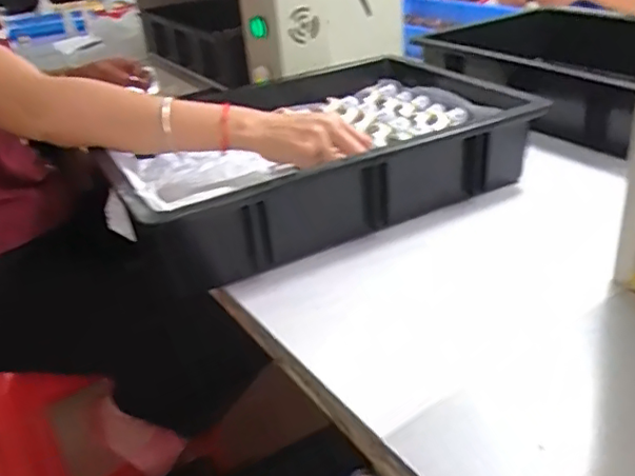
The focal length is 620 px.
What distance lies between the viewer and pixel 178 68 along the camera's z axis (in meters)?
1.14

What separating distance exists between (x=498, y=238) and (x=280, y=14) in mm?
446

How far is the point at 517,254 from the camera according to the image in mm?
662

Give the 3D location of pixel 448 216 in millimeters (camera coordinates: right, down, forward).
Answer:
(137, -23, 646)

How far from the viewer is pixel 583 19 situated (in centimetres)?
99.2

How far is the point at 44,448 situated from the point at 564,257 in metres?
1.01

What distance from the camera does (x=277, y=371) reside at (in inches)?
41.89

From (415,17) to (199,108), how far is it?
83.4cm

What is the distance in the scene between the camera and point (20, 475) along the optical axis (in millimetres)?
1195

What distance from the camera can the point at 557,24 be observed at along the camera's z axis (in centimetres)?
99.7

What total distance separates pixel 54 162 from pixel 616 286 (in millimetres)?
920

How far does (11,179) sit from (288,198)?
59.9cm

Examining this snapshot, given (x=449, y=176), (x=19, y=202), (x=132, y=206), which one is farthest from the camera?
(x=19, y=202)

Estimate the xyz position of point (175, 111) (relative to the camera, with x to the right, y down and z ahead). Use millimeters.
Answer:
(-147, -131, 644)

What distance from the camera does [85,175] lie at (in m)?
1.08

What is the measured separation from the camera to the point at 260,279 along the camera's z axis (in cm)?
57.3

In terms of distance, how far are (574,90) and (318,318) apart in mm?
437

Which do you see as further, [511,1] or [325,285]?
[511,1]

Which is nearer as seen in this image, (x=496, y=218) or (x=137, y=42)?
(x=496, y=218)

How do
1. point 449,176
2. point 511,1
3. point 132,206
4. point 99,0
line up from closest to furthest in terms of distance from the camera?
point 132,206 < point 449,176 < point 511,1 < point 99,0

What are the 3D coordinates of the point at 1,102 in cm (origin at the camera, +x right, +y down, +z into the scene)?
(-34.5, -14.8, 68.6)

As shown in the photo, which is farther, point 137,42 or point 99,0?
point 99,0

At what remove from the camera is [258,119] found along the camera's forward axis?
0.63 meters
